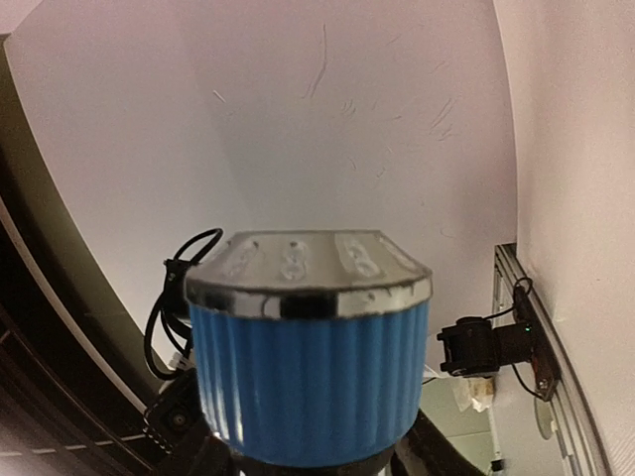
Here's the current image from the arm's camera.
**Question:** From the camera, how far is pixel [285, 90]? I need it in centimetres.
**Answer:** It's about 51 cm away.

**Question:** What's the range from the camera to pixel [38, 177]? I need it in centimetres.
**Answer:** 113 cm, roughly.

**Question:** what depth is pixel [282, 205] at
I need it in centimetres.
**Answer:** It's roughly 61 cm from the lens.

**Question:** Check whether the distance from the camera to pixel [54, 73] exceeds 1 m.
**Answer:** No.

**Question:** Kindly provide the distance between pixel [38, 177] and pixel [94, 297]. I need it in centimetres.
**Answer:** approx 65 cm

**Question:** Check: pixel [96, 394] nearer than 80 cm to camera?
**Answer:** No.

